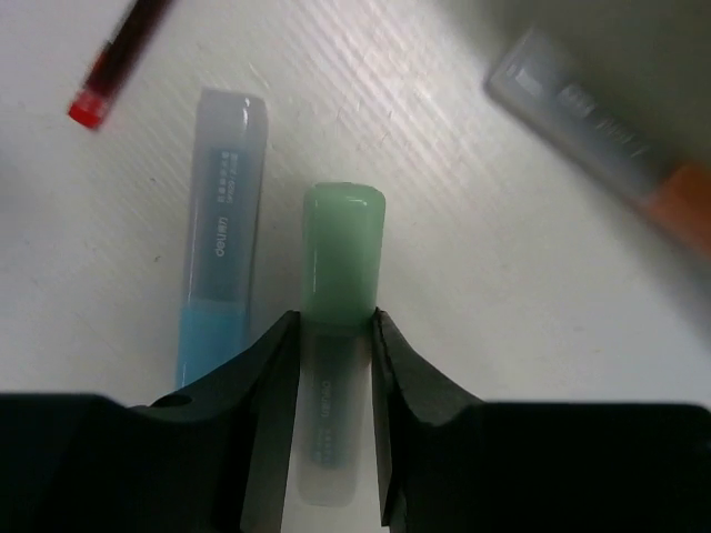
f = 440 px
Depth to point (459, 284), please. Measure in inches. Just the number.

6.9

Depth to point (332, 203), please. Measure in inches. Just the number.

5.0

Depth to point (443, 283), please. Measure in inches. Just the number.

6.9

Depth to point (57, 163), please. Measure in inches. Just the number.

6.2

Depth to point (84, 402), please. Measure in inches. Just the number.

1.3

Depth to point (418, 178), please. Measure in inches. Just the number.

6.5

